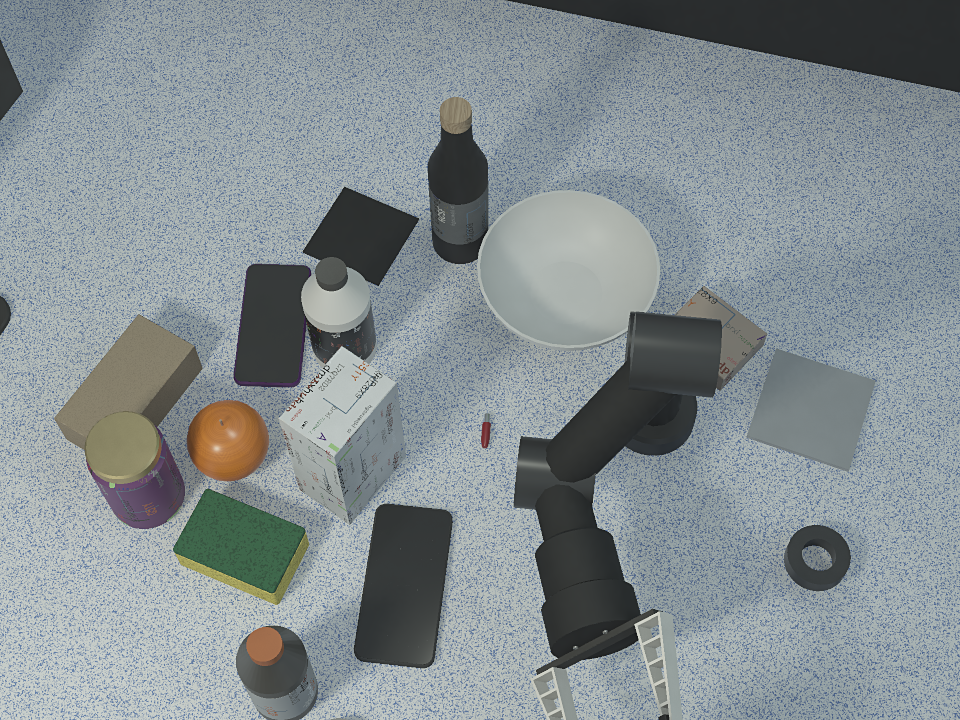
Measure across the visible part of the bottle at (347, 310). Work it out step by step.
Physical span ≈ 6.4 cm
Edges: (305, 317), (371, 307)
Span in pixels = √((371 - 305)² + (317 - 307)²) = 67 px
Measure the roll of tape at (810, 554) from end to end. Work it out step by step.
Physical span ≈ 6.0 cm
Edges: (788, 543), (846, 572)
Span in pixels = √((846 - 788)² + (572 - 543)²) = 65 px
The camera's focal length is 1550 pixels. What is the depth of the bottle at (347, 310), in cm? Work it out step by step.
Depth = focal length · physical span / span in pixels = 1550 · 6.4 / 67 = 148.1 cm
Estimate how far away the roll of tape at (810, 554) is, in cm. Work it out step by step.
Depth = focal length · physical span / span in pixels = 1550 · 6.0 / 65 = 143.1 cm
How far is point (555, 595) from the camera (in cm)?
132.4
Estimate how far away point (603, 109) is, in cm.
173.0
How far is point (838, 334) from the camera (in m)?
1.598
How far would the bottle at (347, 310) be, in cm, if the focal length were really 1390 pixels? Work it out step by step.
Depth = focal length · physical span / span in pixels = 1390 · 6.4 / 67 = 132.8 cm
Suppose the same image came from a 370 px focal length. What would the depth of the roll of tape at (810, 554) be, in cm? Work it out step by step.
Depth = focal length · physical span / span in pixels = 370 · 6.0 / 65 = 34.2 cm
